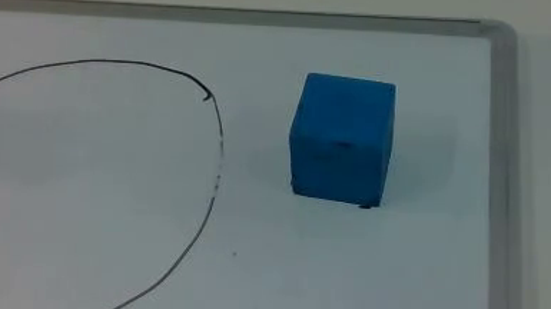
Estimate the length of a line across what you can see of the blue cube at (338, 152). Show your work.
Real size ≈ 6.7 cm
Edges: (331, 199), (351, 78)
Apparent size = sqrt((351 - 331)^2 + (199 - 78)^2) = 123 px
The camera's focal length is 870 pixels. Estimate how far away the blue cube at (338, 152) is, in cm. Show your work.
Depth = focal length * real size / apparent size = 870 * 6.7 / 123 = 47.4 cm
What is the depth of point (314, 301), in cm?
44.0
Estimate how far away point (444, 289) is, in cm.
44.3
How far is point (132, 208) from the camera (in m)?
0.485
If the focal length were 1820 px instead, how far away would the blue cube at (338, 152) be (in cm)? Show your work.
Depth = focal length * real size / apparent size = 1820 * 6.7 / 123 = 99.1 cm
